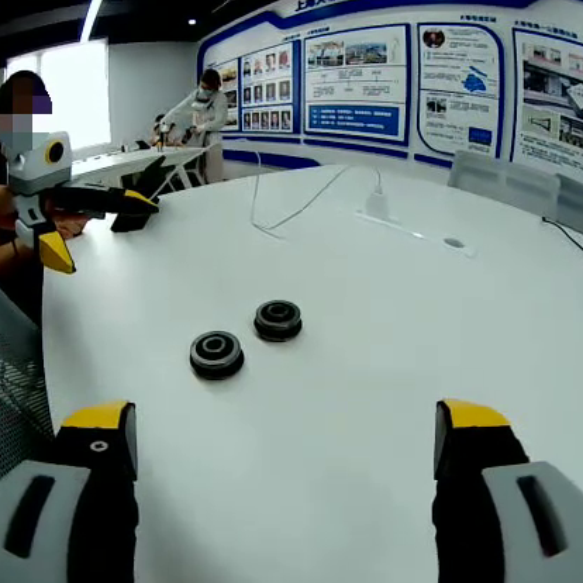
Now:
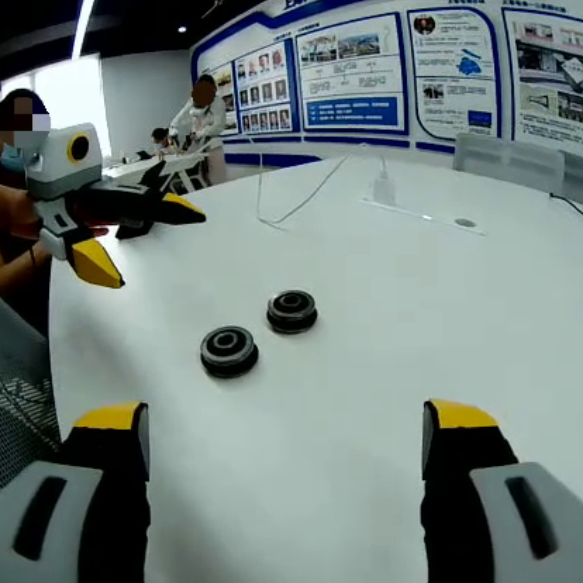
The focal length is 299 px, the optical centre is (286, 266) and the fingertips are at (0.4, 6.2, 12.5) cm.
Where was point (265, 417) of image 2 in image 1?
[249, 420]
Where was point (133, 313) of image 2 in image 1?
[124, 309]
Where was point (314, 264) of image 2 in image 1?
[304, 274]
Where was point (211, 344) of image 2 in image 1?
[200, 347]
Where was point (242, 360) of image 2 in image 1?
[229, 364]
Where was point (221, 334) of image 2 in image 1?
[210, 338]
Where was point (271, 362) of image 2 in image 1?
[257, 368]
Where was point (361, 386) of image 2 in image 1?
[340, 397]
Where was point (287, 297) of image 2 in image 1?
[274, 307]
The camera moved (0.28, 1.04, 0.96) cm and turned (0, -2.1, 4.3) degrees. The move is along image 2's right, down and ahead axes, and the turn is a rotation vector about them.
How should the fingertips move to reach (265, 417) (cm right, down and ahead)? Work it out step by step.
Same point in image 1: (249, 420)
Lens distortion: too large to triangulate
Depth ≈ 17.6 cm
Right of the camera ≈ -1.3 cm
Down from the camera ≈ 9.8 cm
Offset = (right, down, depth) - fingertips = (-1.3, 9.8, 17.6) - (0.4, 6.2, 12.5) = (-1.7, 3.6, 5.1) cm
Between the fingers? no
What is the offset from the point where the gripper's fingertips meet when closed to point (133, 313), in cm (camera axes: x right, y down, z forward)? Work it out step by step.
Same point in image 1: (124, 309)
Lens distortion: too large to triangulate
Depth ≈ 29.3 cm
Right of the camera ≈ -16.7 cm
Down from the camera ≈ 5.1 cm
Offset = (right, down, depth) - fingertips = (-16.7, 5.1, 29.3) - (0.4, 6.2, 12.5) = (-17.1, -1.1, 16.8) cm
Between the fingers? no
